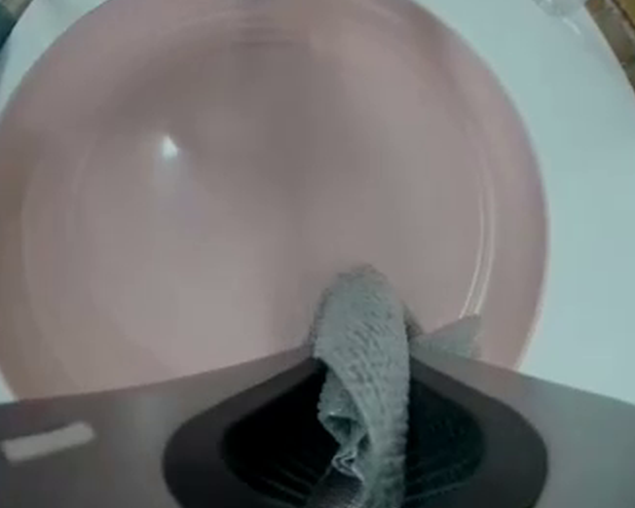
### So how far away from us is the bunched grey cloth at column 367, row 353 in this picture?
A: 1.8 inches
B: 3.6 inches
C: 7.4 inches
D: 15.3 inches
B

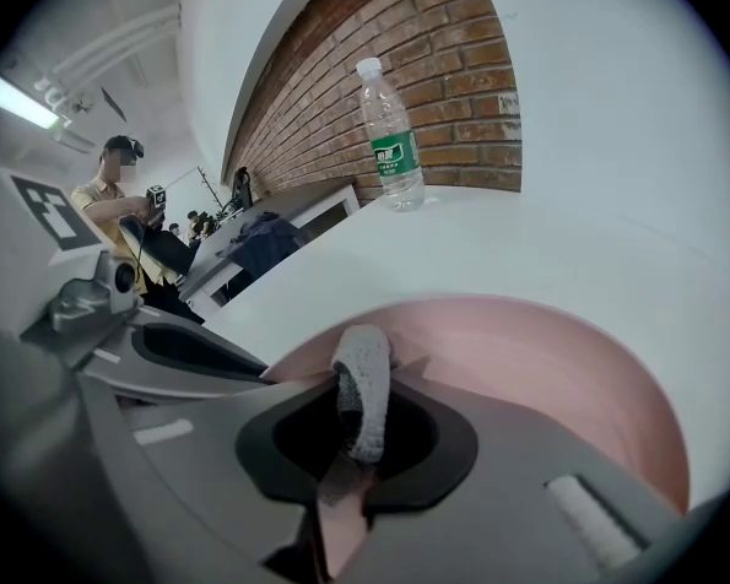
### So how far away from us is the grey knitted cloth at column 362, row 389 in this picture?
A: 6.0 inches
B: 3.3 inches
B

